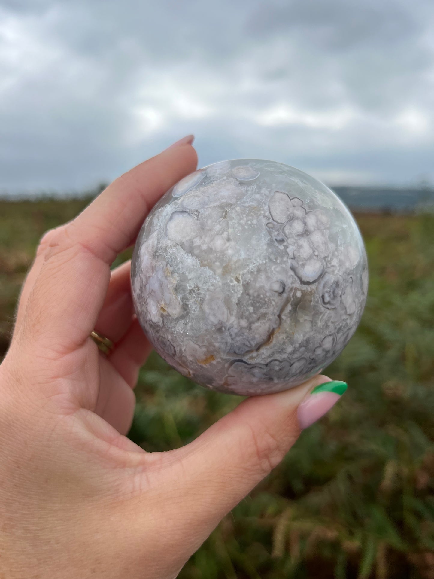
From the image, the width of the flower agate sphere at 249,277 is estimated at 6.8 cm.
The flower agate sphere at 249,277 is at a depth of 16.2 cm.
